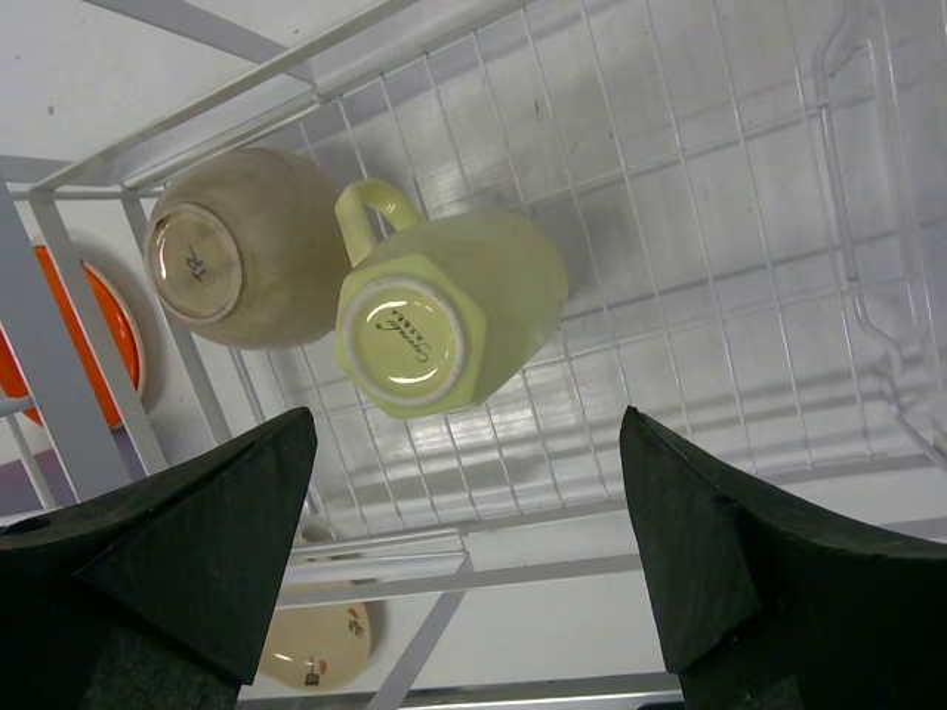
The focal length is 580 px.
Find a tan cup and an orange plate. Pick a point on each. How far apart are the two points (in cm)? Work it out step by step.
Tan cup: pixel (244, 247), depth ≈ 27.5 cm
Orange plate: pixel (123, 329), depth ≈ 42.8 cm
Gap in the image plane ≈ 15.7 cm
Depth gap = 42.8 − 27.5 = 15.3 cm
Total distance = √(gap in the image plane² + depth gap²) = √(15.7² + 15.3²) = 21.9 cm
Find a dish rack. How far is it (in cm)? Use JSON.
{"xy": [728, 163], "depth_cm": 30.1}
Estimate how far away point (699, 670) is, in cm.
9.4
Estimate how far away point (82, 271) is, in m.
0.321
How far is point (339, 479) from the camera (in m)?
0.428
